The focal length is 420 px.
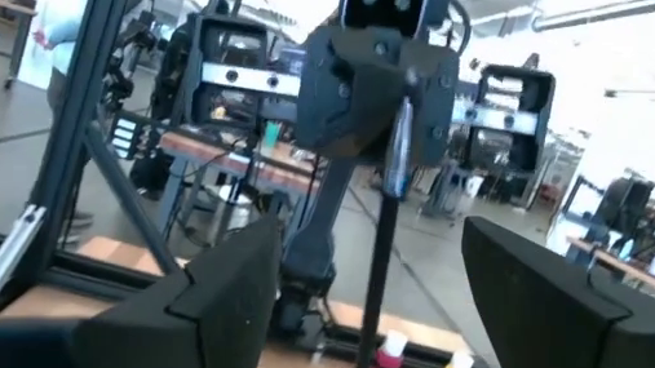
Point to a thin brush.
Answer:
[380,255]

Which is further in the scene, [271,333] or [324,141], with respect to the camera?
[271,333]

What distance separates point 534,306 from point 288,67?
6.62 inches

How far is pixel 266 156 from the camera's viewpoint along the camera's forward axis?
206.0cm

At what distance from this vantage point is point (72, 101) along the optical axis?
533 mm

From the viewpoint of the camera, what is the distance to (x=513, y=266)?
82 mm

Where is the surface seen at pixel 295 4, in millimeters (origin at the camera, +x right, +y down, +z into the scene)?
(-380, -2118, 4839)

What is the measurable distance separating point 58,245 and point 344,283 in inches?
102.93

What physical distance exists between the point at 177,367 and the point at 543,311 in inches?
2.34

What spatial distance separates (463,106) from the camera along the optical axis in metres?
0.210

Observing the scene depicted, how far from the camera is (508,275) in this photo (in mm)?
84

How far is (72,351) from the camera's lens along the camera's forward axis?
35 mm

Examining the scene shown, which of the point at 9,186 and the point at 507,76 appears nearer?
the point at 507,76

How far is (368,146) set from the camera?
7.21 inches

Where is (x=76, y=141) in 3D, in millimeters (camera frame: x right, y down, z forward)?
(-325, -56, 546)

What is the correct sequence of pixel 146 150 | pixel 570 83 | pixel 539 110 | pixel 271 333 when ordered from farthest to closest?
pixel 570 83 > pixel 146 150 > pixel 271 333 > pixel 539 110

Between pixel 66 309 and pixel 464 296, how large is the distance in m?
3.589

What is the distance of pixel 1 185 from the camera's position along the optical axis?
2.603 meters
